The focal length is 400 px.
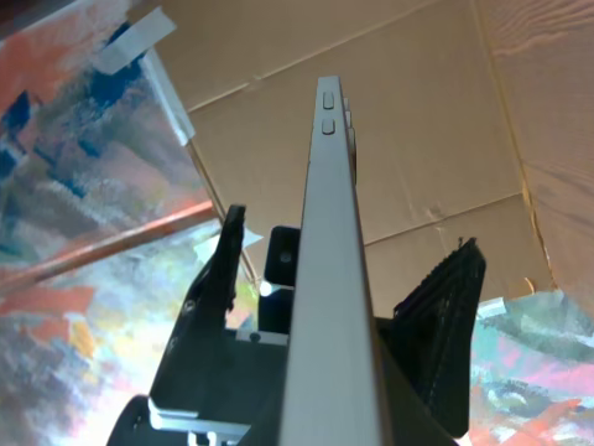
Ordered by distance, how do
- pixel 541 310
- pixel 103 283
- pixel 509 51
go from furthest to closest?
pixel 103 283 > pixel 541 310 > pixel 509 51

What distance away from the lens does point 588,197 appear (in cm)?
48.1

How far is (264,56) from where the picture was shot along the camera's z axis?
766 millimetres

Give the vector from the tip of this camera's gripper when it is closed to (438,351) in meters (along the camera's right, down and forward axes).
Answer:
(0.049, 0.016, 0.059)

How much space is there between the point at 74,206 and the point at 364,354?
1024 mm

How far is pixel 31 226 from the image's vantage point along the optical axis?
987 millimetres

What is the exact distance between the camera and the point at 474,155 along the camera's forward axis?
0.737 meters

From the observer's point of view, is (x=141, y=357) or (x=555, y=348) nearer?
(x=555, y=348)

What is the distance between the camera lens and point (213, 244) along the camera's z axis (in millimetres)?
907

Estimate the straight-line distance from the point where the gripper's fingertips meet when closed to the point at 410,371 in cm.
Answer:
8.9

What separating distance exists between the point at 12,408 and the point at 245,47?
3.831 feet

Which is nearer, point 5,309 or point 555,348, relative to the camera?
point 555,348

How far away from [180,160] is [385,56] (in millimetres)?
464

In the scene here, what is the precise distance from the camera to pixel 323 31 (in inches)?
28.74

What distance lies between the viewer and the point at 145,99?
845 millimetres

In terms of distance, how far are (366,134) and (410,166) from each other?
0.105m

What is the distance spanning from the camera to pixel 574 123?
450 mm

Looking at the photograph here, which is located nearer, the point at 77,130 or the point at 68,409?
the point at 77,130

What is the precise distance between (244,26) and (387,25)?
267mm

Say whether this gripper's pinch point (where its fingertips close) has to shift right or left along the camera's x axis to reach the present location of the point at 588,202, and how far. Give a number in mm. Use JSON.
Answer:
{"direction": "right", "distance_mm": 368}

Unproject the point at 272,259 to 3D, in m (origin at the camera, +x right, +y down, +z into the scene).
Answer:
(-0.014, 0.023, 0.254)

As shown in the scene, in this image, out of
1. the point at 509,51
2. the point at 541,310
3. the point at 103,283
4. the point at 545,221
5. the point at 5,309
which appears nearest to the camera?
the point at 509,51

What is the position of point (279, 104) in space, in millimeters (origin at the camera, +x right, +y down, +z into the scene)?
(-33, -230, 787)

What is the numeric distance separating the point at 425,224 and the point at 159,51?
0.632 meters

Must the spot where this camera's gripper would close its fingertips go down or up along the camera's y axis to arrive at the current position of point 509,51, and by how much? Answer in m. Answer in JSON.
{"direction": "up", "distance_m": 0.294}

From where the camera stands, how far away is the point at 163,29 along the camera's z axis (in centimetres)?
79.7

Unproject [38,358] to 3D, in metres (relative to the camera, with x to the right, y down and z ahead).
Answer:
(-0.675, 0.356, 1.103)
